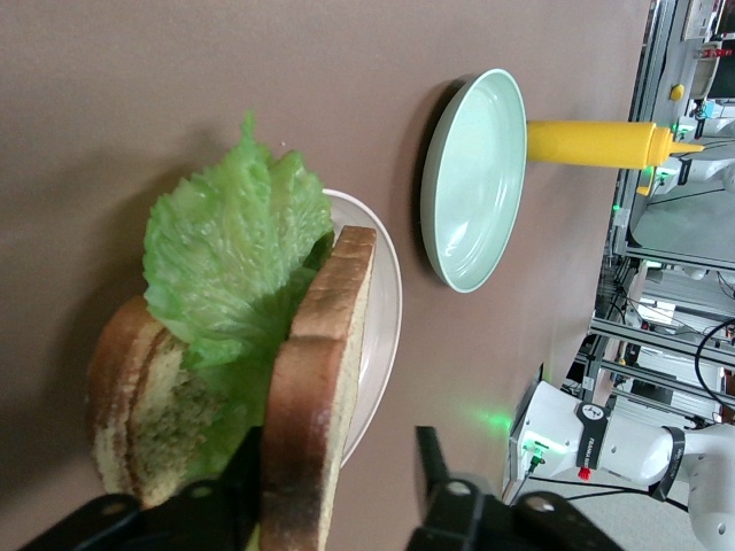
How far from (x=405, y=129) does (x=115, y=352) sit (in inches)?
10.01

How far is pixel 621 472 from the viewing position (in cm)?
81.4

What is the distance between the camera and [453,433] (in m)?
0.576

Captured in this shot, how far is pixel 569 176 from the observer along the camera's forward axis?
2.600ft

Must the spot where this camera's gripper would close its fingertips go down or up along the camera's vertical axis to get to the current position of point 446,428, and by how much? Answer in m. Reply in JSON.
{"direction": "down", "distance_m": 0.122}

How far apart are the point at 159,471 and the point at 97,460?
0.020 m

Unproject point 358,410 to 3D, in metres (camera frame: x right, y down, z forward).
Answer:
(-0.009, 0.096, 0.328)

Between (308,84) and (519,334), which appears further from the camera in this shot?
(519,334)

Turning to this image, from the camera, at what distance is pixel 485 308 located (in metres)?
0.569

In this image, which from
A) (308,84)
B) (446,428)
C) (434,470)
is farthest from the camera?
(446,428)

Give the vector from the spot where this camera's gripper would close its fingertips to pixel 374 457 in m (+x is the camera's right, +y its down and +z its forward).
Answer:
(0.014, 0.101, 0.244)

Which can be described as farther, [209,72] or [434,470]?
[209,72]

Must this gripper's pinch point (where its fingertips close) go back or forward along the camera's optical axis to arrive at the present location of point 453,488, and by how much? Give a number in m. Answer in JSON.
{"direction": "back", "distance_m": 0.050}

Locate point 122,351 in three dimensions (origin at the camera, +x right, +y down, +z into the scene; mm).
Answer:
(-82, 24, 146)

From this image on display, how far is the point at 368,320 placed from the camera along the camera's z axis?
32.6 cm

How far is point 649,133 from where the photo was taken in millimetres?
455

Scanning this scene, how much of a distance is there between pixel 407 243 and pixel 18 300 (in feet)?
0.868

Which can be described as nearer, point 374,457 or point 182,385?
point 182,385

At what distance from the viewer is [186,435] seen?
0.526 feet

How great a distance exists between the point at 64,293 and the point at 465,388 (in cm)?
49.3

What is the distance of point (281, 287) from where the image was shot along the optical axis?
0.180 metres

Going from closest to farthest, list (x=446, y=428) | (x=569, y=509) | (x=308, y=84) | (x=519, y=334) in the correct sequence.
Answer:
(x=569, y=509), (x=308, y=84), (x=446, y=428), (x=519, y=334)

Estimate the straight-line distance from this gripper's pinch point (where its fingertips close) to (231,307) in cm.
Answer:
6.7

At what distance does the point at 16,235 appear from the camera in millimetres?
151

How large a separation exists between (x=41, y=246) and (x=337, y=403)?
0.120 meters

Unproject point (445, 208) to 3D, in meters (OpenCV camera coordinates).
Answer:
(0.066, -0.064, 0.398)

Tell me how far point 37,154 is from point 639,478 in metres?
0.968
